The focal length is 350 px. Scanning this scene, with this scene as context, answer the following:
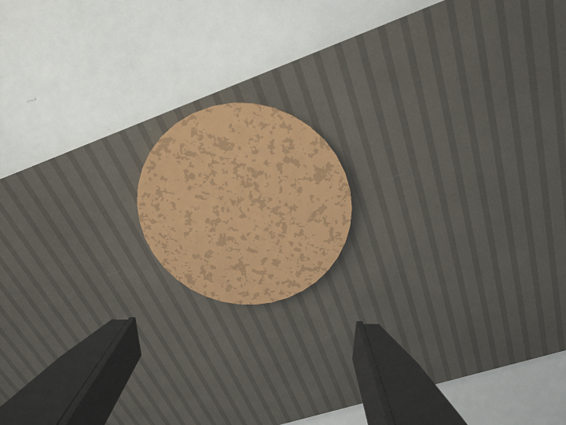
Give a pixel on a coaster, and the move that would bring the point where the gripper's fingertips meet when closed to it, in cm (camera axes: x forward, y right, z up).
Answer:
(244, 203), offset (6.9, -0.8, 4.0)

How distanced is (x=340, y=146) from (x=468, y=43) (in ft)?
0.22

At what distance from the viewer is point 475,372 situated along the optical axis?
208 millimetres

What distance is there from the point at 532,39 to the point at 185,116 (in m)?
0.15

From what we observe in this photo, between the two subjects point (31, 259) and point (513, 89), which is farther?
point (31, 259)

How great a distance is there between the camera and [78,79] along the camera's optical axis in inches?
6.05

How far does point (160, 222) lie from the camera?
0.559 ft

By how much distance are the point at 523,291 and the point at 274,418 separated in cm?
16.6

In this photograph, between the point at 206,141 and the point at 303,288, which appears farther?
the point at 303,288

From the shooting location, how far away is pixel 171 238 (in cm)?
17.3

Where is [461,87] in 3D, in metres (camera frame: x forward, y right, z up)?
(0.151, 0.078, 0.054)

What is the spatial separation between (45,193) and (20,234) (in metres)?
0.03

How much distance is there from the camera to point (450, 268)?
0.601ft

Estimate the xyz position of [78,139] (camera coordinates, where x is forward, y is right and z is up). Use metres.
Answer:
(0.163, -0.096, 0.034)

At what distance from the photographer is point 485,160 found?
163 millimetres

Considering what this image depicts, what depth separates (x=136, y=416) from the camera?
0.732ft

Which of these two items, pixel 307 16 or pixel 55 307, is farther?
pixel 55 307

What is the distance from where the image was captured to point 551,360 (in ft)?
0.68
